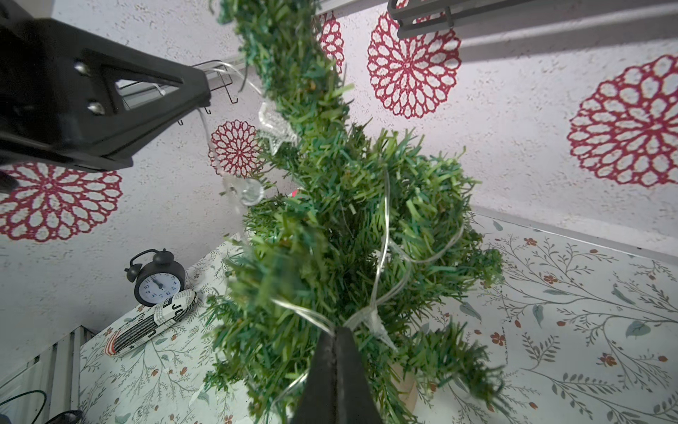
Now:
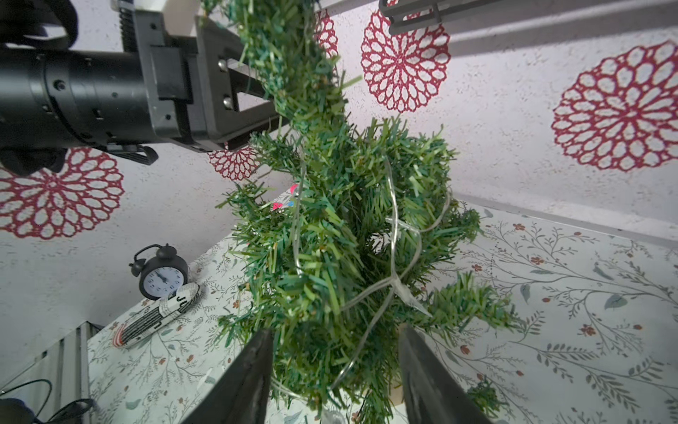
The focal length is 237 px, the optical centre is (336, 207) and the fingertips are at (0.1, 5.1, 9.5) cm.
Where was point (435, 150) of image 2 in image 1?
[444, 175]
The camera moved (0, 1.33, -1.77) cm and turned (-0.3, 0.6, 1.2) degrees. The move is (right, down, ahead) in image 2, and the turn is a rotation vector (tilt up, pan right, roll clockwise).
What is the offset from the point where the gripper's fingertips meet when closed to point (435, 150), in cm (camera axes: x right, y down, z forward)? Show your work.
In image 1: (444, 175)
Lens distortion: small, but non-square pixels can throw off triangulation
Estimated depth ≈ 16.0 cm
Right of the camera ≈ 6.7 cm
Down from the camera ≈ -3.6 cm
From the fingertips = (right, down, depth) - fingertips = (6.7, -3.6, 16.0) - (0.1, 5.1, 9.5) = (6.6, -8.7, 6.5) cm
Between the fingers? no
